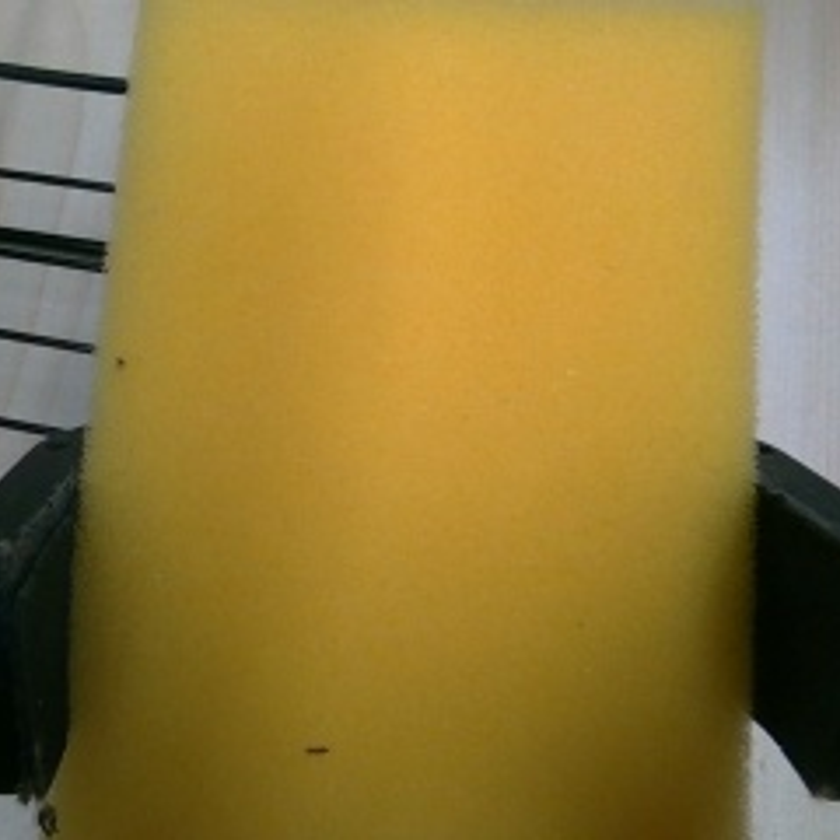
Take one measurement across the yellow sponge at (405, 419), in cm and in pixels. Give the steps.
Actual size ≈ 6.7 cm
Opposite edges: (95, 414), (750, 426)
Apparent size = sqrt((750 - 95)^2 + (426 - 414)^2) = 655 px
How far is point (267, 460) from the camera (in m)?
0.072
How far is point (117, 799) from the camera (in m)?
0.074
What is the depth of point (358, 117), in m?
0.072
